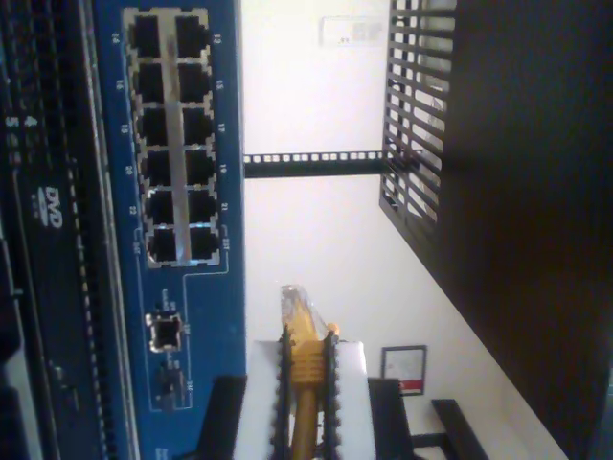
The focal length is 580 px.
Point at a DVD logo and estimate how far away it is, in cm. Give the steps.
Pixel: (50, 210)
Edges: (47, 187), (52, 227)
Span in pixels = sqrt((52 - 47)**2 + (227 - 187)**2) = 40 px
Real span ~ 1.3 cm
Distance from the camera = focal length * real span / span in pixels = 580 * 1.3 / 40 = 18.9 cm
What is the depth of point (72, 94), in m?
0.180
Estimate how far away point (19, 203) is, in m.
0.188
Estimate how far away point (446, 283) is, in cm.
45.1
